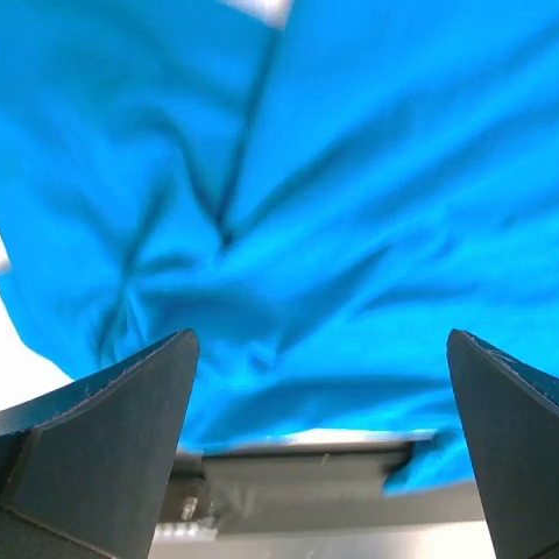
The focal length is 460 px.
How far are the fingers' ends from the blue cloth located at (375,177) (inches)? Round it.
About 4 inches.

